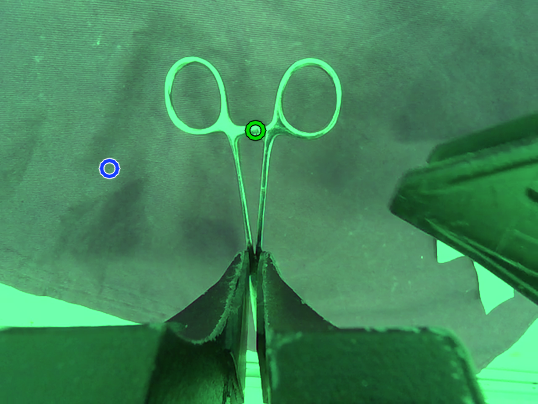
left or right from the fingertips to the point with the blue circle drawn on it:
left
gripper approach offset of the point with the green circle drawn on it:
41 millimeters
